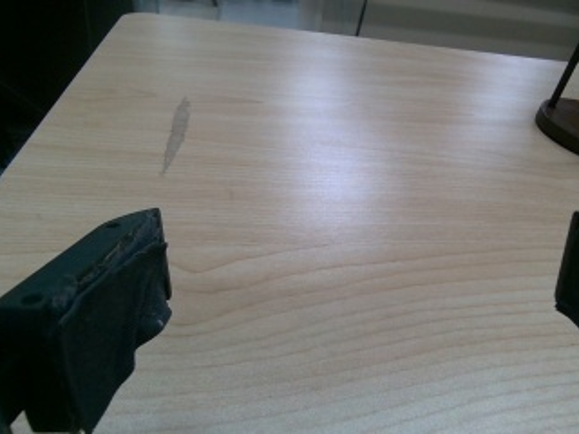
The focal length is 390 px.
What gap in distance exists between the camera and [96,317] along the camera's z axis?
66 millimetres

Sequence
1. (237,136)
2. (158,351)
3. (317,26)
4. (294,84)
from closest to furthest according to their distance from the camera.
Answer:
(158,351), (237,136), (294,84), (317,26)

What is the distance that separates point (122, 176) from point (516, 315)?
0.646ft

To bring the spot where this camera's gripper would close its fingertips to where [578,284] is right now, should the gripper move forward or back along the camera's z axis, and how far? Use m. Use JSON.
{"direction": "back", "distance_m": 0.031}

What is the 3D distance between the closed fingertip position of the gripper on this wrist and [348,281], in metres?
0.058

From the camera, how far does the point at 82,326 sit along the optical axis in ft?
0.205

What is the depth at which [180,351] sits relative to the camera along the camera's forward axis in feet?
0.442

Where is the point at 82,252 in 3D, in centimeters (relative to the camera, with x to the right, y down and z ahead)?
(-3.6, 0.6, 7.1)

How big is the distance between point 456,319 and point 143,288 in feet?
0.415

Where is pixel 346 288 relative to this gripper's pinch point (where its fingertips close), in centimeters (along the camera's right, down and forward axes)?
(0.5, 2.2, 5.1)

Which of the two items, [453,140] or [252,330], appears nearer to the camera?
[252,330]

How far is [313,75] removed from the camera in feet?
1.122

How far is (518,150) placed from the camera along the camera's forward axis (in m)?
0.278

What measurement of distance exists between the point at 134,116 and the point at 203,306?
15.5 centimetres

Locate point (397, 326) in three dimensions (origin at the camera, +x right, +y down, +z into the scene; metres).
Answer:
(0.042, 0.043, 0.151)

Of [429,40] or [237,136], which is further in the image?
[429,40]

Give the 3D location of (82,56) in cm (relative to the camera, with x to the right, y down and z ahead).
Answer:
(-57.5, -44.7, 114.0)

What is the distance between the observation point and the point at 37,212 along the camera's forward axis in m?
0.179

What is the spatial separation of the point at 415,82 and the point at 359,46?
0.097 metres

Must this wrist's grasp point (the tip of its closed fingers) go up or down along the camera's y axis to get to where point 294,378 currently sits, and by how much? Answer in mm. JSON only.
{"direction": "down", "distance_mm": 46}

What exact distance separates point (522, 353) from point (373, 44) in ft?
1.265

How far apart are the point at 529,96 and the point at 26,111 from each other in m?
1.322

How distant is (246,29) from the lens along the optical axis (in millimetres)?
416

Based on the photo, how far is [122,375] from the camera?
0.241 ft

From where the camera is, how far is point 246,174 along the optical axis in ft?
0.713

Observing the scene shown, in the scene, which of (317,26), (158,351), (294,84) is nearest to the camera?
(158,351)

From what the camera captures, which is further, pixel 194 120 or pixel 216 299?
pixel 194 120
